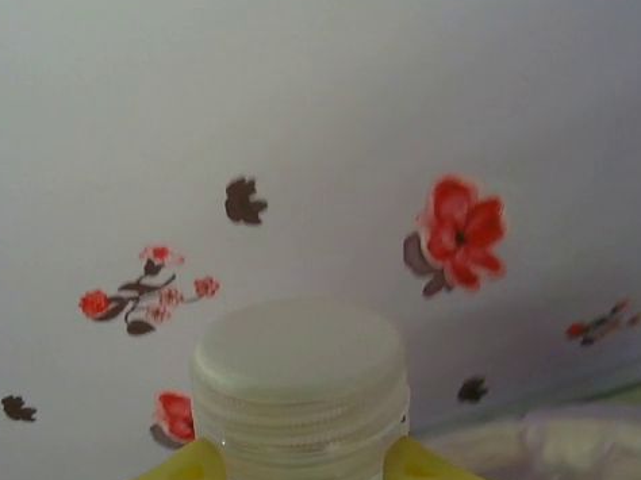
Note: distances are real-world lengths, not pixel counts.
| distance between the spot at 183,304 and the spot at 468,137 | 267 millimetres |
| distance between the spot at 110,27 and the spot at 622,403 | 537 millimetres |
| farther of the spot at 438,303 and the spot at 363,365 | the spot at 438,303 |
| the spot at 468,137 z distance from camera | 386 millimetres |
| estimated depth of the spot at 622,403 | 504 millimetres |
| depth to the spot at 353,12 | 331 millimetres |
| the spot at 183,304 distance to camera | 449 millimetres |
